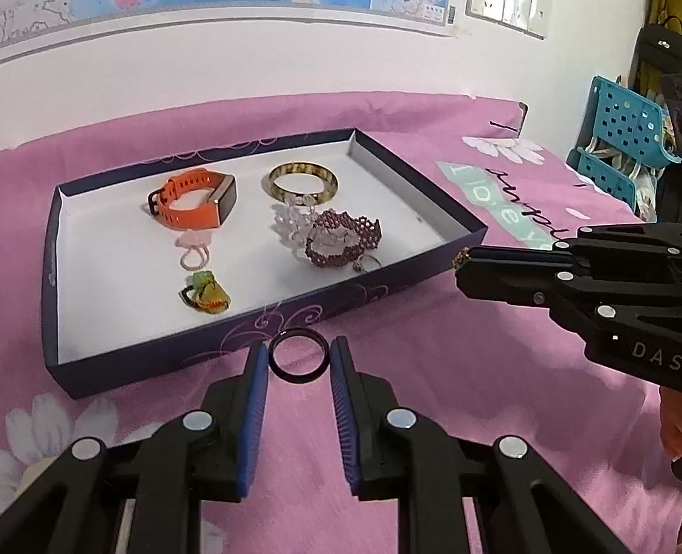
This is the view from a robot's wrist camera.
1. Along the viewing direction, how far away is the green-yellow charm located at [207, 294] in meters? Just the number.
0.209
2. How far away does the dark blue tray located at [149, 366] sit from the point where this was shot in meters? Just the number.
0.165
3. farther from camera: the pink charm located at [195, 255] or the surface at [456, 29]?
surface at [456, 29]
4. Report the depth difference of the surface at [523, 87] with respect to the surface at [470, 489]. Use meters. Just the number.
0.536
5. In this picture, how far from the camera is the surface at [357, 164] in meters? Just the number.
0.372
6. At what distance from the camera does the surface at [25, 35] appear in meters? Just the number.
0.196
